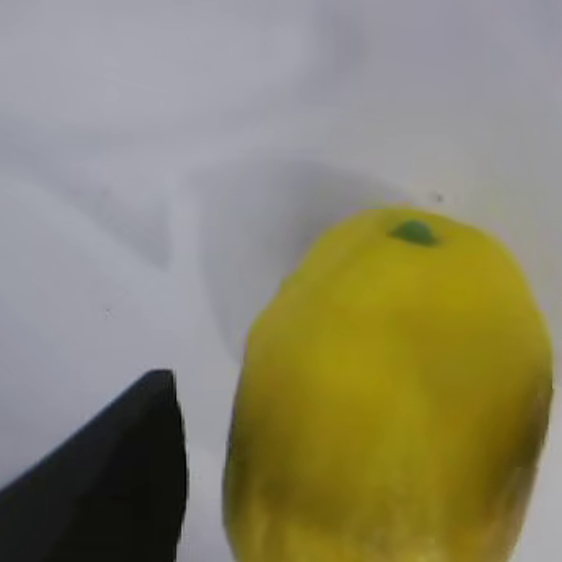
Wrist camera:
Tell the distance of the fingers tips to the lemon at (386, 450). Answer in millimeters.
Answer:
17 mm
